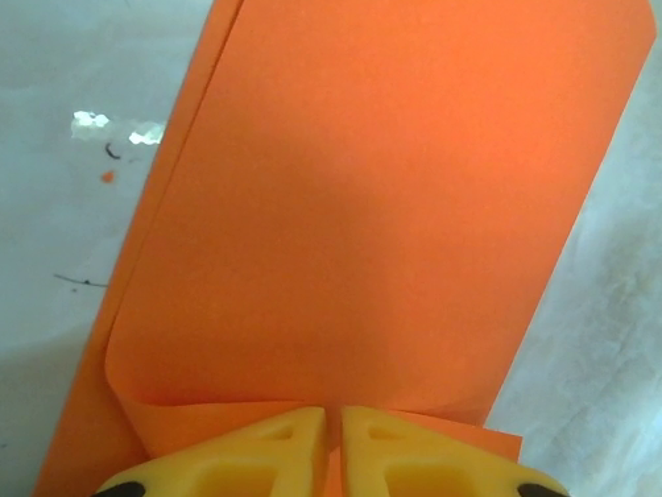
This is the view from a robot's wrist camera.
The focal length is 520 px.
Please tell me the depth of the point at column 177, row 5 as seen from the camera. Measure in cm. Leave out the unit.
5.9
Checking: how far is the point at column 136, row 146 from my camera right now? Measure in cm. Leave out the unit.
6.1
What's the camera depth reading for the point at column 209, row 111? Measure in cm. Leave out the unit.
6.6
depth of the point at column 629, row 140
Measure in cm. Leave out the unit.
13.1
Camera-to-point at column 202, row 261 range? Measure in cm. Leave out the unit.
7.1
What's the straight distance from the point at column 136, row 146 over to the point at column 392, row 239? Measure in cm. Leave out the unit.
4.7
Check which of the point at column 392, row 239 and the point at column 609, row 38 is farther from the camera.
point at column 609, row 38
